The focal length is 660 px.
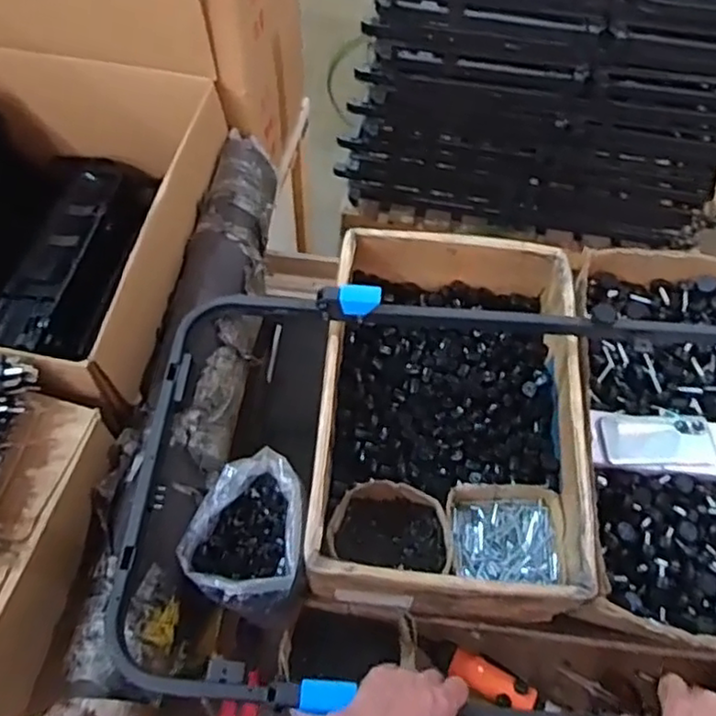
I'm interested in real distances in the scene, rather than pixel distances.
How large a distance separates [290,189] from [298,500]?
3.432 feet

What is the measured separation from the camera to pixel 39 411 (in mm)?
800

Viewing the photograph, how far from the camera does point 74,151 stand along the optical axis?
118.5cm

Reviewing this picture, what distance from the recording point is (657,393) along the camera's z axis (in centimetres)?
102.7

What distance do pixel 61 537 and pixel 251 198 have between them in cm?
56.4

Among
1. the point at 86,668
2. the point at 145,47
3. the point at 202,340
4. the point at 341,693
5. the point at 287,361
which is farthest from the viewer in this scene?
the point at 287,361

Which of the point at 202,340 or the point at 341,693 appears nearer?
the point at 341,693

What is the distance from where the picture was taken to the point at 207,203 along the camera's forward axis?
1.02m

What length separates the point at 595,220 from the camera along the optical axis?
2034 mm

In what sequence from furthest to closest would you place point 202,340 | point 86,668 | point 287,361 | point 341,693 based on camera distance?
point 287,361, point 202,340, point 86,668, point 341,693

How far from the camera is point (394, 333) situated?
1044 mm

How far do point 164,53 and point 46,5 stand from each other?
0.18m

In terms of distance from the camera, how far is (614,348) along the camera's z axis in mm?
1051

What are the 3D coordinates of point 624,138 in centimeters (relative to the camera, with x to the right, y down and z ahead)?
(81.5, -67.2, 200.7)

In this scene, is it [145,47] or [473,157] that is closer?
[145,47]

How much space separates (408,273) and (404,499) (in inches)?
14.66

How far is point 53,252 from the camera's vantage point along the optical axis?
1.11 metres

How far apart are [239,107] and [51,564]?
0.74 m

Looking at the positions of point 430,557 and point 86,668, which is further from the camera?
point 430,557

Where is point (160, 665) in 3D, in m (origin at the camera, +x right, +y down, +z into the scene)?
(-0.228, 0.354, 0.758)

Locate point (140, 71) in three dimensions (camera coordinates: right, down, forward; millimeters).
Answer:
(-350, -463, 1059)

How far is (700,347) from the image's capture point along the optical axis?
3.392ft

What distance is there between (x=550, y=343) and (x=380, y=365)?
0.926 feet
